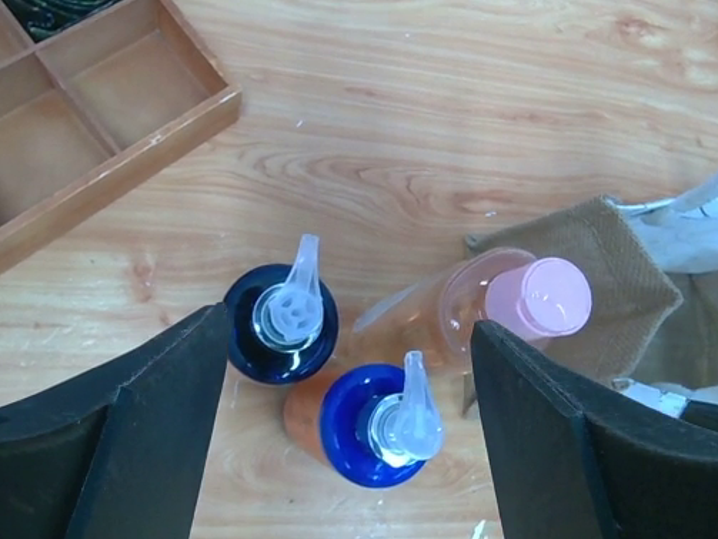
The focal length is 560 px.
Question: Checking: how far is the pink bottle at pixel 536,301 from the point at 37,284? Measure in inches. Round it.
Answer: Around 12 inches.

Question: how about the pink bottle at pixel 536,301, is it farther than 20 inches from the camera
Answer: Nope.

Question: What's the distance from my viewpoint to the point at 550,428? Measure in inches. Round it.
Answer: Around 4 inches.

